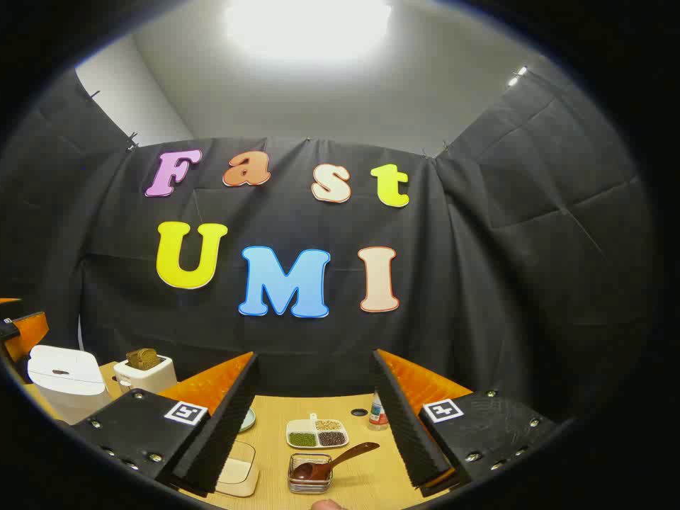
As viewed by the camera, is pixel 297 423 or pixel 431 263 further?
pixel 431 263

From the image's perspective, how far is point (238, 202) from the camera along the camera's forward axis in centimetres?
92.2

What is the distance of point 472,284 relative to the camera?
805 mm

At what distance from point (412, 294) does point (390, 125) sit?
1.857 meters

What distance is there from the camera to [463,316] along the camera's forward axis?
0.779 metres

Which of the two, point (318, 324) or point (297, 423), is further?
point (318, 324)

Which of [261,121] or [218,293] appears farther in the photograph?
[261,121]

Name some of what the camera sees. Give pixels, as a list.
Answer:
- wooden spoon (356, 452)
- small clear holder (310, 485)

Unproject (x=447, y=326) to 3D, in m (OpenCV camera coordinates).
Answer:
(0.465, 0.336, 0.855)

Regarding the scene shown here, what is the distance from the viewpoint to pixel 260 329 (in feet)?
2.623

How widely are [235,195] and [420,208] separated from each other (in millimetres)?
890

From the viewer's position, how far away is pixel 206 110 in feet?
5.172

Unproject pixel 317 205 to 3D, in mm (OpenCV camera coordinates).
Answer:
(-97, -254, 997)

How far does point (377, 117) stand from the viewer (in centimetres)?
176.9

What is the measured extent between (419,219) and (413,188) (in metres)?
0.217

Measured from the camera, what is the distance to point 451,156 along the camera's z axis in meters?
1.115

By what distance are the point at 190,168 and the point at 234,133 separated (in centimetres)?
154.4

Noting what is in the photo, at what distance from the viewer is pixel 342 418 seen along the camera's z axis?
548 millimetres
